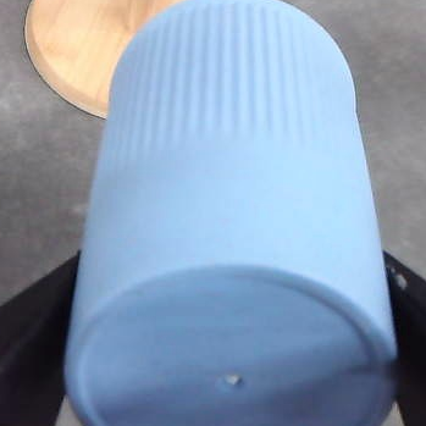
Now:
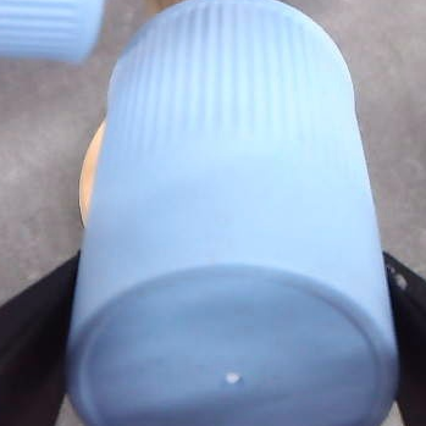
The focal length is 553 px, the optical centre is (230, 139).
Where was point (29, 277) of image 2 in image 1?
out of view
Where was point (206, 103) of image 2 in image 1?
moved
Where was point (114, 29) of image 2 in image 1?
out of view
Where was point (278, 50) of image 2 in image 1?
moved
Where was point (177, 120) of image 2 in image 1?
moved
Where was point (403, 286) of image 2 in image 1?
on the gripper
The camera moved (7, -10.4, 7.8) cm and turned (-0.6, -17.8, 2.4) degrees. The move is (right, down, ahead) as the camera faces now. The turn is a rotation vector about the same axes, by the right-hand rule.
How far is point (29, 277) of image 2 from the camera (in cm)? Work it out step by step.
Match in image 1: out of view, so can't triangulate
Depth: about 30.9 cm
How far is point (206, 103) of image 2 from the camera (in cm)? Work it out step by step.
Match in image 1: it moved, so can't triangulate
Depth: about 10.6 cm
